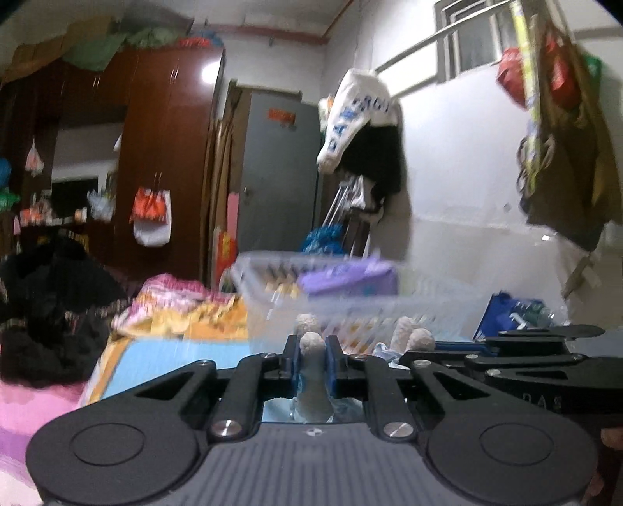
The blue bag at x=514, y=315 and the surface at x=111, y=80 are 311 cm apart.
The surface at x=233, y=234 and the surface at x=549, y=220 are 251 cm apart.
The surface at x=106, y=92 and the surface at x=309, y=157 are 207 cm apart.
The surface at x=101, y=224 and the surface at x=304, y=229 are 193 cm apart.
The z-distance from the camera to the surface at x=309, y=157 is 267 cm.
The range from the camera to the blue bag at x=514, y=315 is 70 cm.
